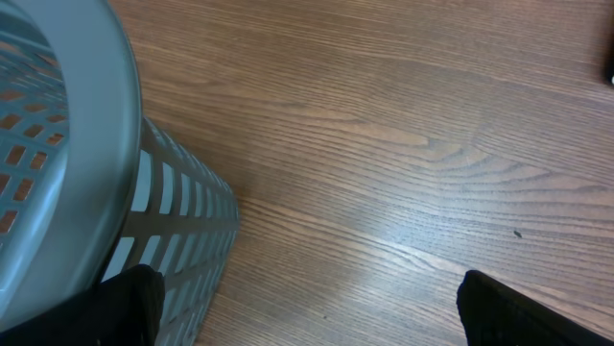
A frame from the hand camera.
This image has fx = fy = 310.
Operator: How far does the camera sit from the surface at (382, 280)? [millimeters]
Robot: Its depth is about 331 mm.
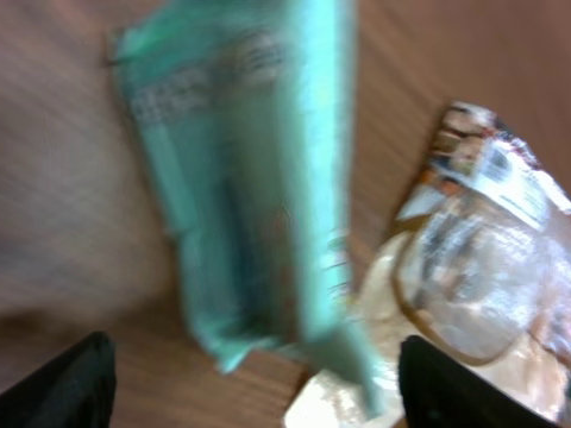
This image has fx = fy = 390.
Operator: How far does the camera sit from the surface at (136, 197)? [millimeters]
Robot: Its depth is about 130 mm.
